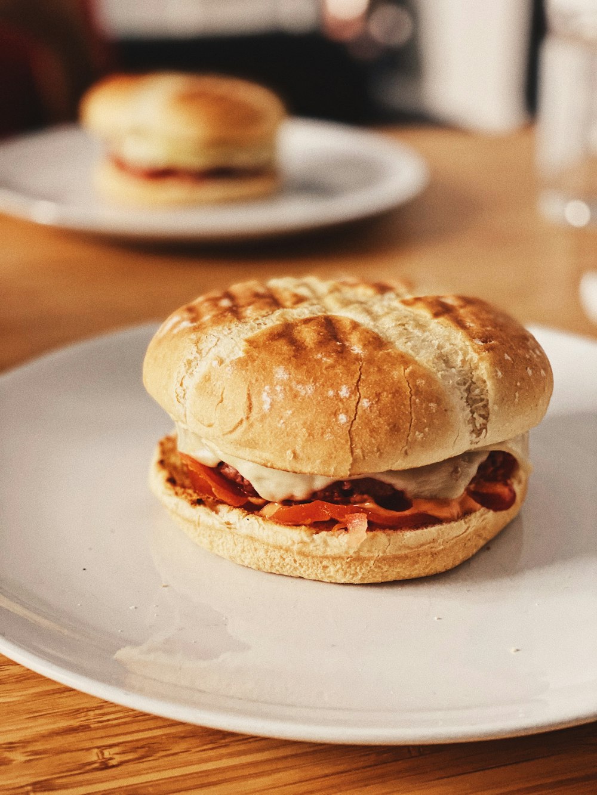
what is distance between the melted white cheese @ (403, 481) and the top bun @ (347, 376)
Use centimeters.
About 3.4 centimetres, straight-line.
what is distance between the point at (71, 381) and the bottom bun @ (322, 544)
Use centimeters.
About 14.4 centimetres, straight-line.
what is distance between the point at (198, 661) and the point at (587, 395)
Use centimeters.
About 18.9 centimetres, straight-line.
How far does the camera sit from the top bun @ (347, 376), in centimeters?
37.5 centimetres, roughly.
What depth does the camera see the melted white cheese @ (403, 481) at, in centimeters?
I'd estimate 38.5 centimetres.
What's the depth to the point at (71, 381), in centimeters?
The depth is 48.8 centimetres.
